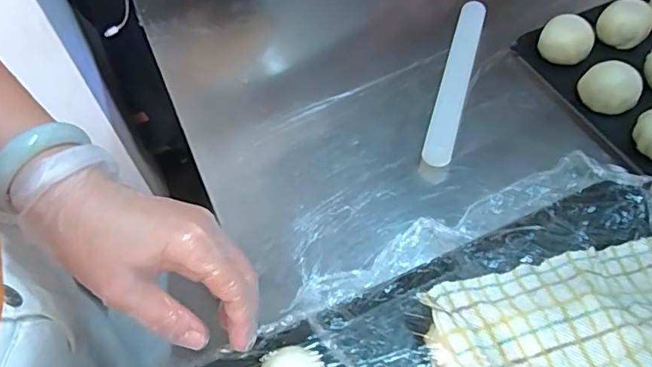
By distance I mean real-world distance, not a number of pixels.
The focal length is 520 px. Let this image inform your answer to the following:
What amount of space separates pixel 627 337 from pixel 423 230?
159 mm

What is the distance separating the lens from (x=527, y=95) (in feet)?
1.72

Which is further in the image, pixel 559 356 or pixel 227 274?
pixel 559 356

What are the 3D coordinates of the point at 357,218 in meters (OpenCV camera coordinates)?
(0.027, 0.031, 0.456)

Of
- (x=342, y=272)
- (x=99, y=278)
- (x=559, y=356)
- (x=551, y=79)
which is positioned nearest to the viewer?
(x=99, y=278)

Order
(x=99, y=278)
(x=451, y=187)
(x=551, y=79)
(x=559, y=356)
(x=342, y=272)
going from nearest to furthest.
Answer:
1. (x=99, y=278)
2. (x=559, y=356)
3. (x=342, y=272)
4. (x=451, y=187)
5. (x=551, y=79)

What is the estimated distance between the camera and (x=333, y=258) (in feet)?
1.42

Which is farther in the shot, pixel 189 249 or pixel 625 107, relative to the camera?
pixel 625 107

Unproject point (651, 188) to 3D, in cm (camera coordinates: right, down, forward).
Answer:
(26.9, 0.4, 43.7)

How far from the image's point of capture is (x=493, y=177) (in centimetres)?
46.8

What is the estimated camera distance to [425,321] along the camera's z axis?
37.0cm

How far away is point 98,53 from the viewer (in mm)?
991

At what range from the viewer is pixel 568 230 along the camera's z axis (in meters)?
0.42

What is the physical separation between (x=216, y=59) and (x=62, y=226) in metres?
0.63

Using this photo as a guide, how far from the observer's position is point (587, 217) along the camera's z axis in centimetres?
43.1

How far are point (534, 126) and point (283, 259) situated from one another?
27.1 centimetres

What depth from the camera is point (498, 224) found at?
42.7cm

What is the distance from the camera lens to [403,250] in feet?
1.40

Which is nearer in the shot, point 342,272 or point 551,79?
point 342,272

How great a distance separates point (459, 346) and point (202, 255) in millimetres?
184

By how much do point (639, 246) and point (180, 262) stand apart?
1.170ft

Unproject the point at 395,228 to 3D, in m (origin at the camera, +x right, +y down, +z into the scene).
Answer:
(0.059, 0.039, 0.446)

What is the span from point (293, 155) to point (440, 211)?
0.47 metres
